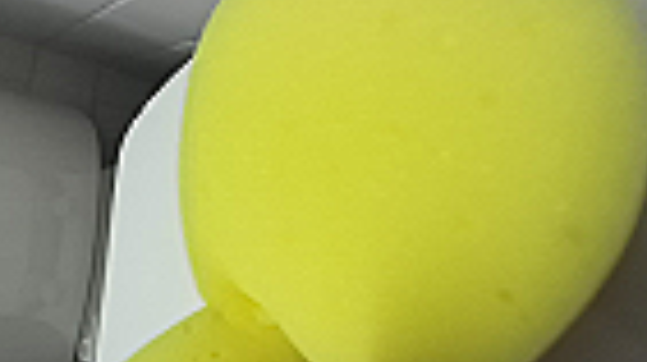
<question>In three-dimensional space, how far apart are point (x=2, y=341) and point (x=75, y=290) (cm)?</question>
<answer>roughly 7.0 cm</answer>
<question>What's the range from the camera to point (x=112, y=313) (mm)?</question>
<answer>roughly 316 mm</answer>
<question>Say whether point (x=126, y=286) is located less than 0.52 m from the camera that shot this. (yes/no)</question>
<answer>yes</answer>
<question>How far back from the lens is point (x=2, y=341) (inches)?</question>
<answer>roughly 12.9 in</answer>
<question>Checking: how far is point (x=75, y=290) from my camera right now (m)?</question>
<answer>roughly 0.356 m</answer>
